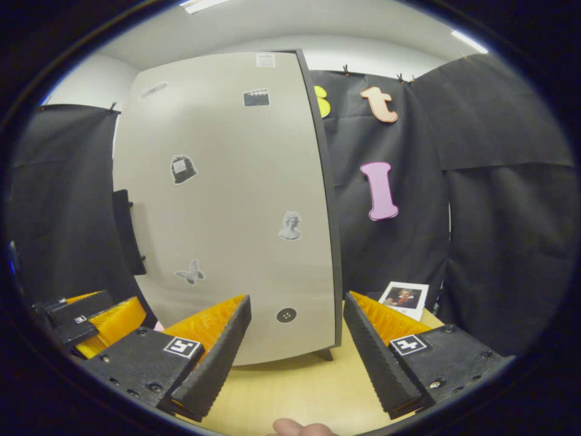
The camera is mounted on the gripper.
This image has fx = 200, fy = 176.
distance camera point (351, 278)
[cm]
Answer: ~79 cm
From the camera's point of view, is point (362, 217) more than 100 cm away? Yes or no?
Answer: No
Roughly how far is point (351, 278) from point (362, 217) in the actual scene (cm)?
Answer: ~30 cm
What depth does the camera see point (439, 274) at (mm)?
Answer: ~776 mm
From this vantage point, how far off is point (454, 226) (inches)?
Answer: ~29 in
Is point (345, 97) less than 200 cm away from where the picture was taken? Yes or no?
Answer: Yes
